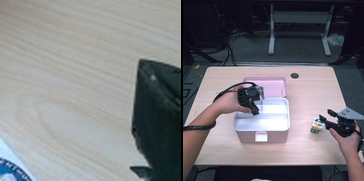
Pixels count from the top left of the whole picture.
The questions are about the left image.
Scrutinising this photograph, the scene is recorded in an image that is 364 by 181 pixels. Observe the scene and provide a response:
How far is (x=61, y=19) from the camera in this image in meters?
0.319

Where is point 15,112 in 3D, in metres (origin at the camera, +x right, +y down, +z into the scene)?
(-0.046, 0.014, 0.243)

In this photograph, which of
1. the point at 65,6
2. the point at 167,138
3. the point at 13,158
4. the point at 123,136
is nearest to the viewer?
the point at 167,138

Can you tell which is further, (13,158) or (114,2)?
(114,2)

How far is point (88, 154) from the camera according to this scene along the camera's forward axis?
228 millimetres

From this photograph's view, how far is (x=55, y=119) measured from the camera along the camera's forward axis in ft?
0.796

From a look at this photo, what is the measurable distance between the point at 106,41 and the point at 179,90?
0.220m

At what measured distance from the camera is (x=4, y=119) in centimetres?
23.7

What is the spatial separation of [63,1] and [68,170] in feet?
0.554

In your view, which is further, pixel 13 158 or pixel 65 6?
pixel 65 6

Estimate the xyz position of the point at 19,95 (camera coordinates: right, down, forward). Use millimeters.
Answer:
(-46, 4, 253)

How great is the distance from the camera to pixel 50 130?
237 millimetres

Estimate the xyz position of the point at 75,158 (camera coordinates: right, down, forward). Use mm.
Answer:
(-9, 37, 226)

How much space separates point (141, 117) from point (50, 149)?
13.4cm

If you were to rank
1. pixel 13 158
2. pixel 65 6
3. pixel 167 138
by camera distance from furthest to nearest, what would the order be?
pixel 65 6
pixel 13 158
pixel 167 138

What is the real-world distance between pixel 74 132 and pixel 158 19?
14.2 cm

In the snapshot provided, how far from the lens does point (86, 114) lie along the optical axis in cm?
24.9

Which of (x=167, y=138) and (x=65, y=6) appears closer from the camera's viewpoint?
(x=167, y=138)

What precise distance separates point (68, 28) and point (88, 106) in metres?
0.082

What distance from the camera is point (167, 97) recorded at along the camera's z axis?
3.47 inches

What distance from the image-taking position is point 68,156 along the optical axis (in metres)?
0.226

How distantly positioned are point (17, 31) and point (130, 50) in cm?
8.5

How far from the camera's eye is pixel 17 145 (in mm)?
225
